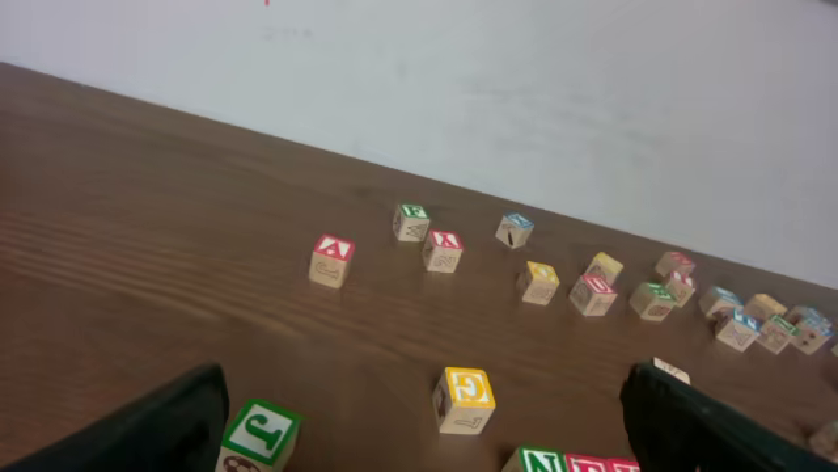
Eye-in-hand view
Straight-line range from the fingertips to the cube seen at <464, 399>: 0.192 m.
